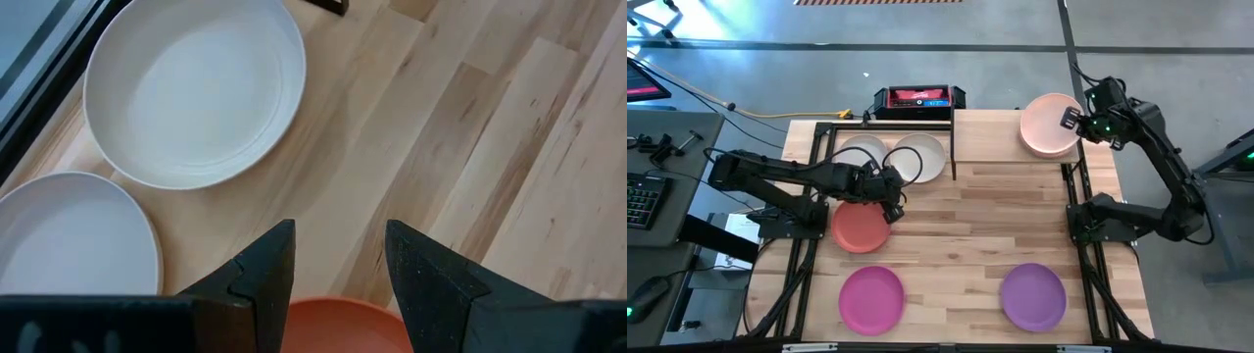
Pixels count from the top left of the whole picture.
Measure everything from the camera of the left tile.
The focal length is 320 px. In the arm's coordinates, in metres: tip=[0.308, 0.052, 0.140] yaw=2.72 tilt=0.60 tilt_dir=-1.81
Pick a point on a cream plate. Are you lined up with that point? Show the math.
Cream plate: pixel (69, 235)
Going straight down, the gripper lands at: (353, 248)
Offset right in the picture ≈ -0.256 m
Offset up in the picture ≈ 0.011 m
Picture right, in the arm's axes = (cos(yaw), sin(yaw)) = (cos(2.72), sin(2.72)) = (-0.912, 0.409)
Picture up, in the arm's axes = (-sin(yaw), cos(yaw)) = (-0.409, -0.912)
Move = offset right × picture right + offset up × picture up = -0.256 × (-0.912, 0.409) + 0.011 × (-0.409, -0.912) = (0.229, -0.115) m
Goal = tip + move = (0.308, 0.052) + (0.229, -0.115) = (0.537, -0.063) m
Distance to move = √(0.229² + (-0.115)²) = 0.256 m
Lined up (within 0.02 m)? 0.256 ≥ 0.02, so no
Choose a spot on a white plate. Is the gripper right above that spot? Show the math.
White plate: pixel (194, 90)
Going straight down, the gripper lands at: (353, 248)
Offset right in the picture ≈ -0.143 m
Offset up in the picture ≈ 0.144 m
Picture right, in the arm's axes = (cos(yaw), sin(yaw)) = (cos(2.72), sin(2.72)) = (-0.912, 0.409)
Picture up, in the arm's axes = (-sin(yaw), cos(yaw)) = (-0.409, -0.912)
Move = offset right × picture right + offset up × picture up = -0.143 × (-0.912, 0.409) + 0.144 × (-0.409, -0.912) = (0.072, -0.190) m
Goal = tip + move = (0.308, 0.052) + (0.072, -0.190) = (0.380, -0.138) m
Distance to move = √(0.072² + (-0.190)²) = 0.203 m
Lined up (within 0.02 m)? 0.203 ≥ 0.02, so no
